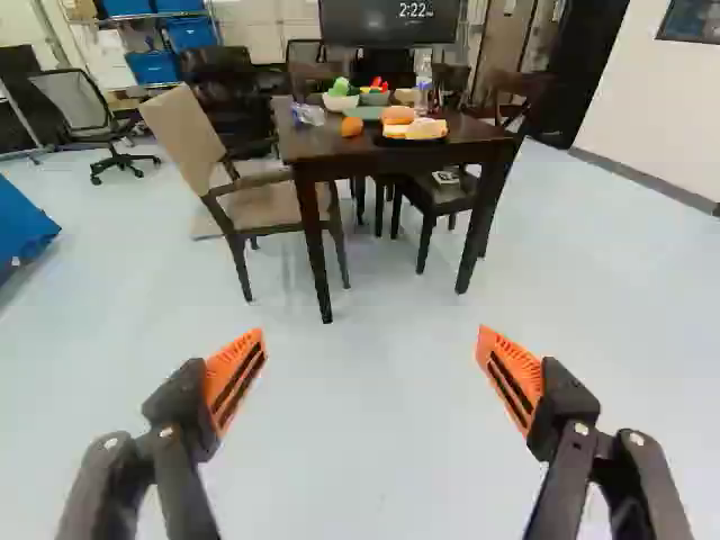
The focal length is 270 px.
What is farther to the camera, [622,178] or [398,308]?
[622,178]

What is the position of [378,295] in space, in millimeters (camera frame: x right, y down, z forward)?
(33, 73, 1338)

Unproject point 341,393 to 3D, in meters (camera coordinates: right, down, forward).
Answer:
(-0.110, 0.408, 0.969)

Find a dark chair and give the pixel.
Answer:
[441,195]

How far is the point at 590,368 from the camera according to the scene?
1052 millimetres

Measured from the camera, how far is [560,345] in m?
1.13

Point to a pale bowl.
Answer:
(340, 101)

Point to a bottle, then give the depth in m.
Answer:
[424, 82], 1.065 m

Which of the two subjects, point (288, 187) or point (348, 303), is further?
point (348, 303)

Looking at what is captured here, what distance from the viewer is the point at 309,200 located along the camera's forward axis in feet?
2.72

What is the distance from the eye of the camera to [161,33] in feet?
9.89

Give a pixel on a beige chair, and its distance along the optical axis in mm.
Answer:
(186, 135), 858 mm

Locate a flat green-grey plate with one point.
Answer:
[366,113]

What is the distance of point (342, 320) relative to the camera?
1.22 meters

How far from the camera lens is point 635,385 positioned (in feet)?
3.29

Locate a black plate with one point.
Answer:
[388,142]

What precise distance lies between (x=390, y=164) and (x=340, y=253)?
51.5cm

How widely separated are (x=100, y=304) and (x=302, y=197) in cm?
125.7

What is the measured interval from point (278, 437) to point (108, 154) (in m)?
4.15

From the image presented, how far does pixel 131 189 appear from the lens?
91.52 inches

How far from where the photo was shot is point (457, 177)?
4.491ft

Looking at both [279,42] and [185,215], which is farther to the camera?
[279,42]

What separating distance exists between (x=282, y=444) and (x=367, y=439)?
267mm
